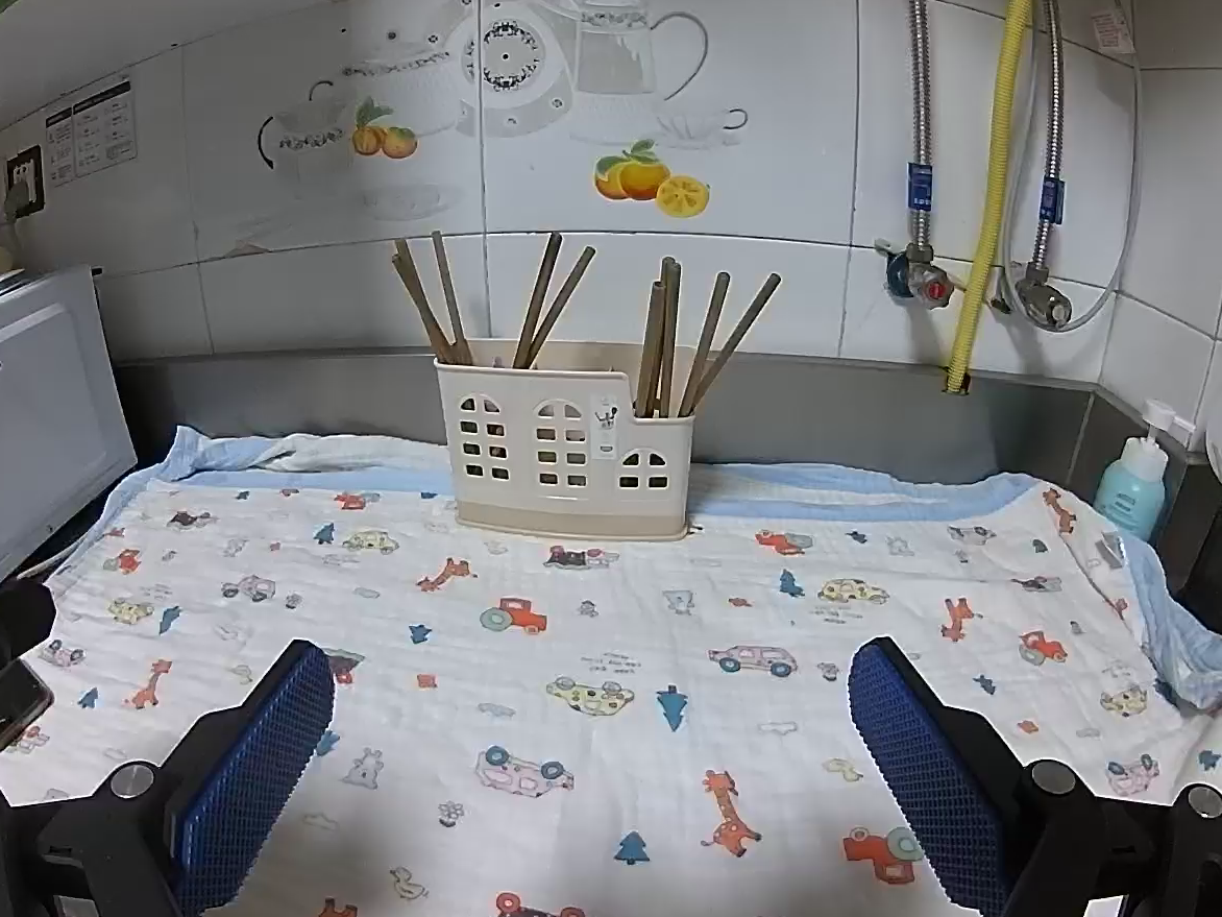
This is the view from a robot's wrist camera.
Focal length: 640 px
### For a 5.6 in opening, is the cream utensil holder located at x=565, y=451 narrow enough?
No.

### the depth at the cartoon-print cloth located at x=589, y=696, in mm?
It's about 366 mm away.

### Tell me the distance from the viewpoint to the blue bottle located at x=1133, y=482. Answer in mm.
The blue bottle located at x=1133, y=482 sits about 405 mm away.

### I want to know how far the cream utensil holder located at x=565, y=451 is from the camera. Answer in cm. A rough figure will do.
It's 48 cm away.

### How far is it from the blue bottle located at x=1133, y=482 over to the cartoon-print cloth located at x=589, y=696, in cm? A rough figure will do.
~49 cm

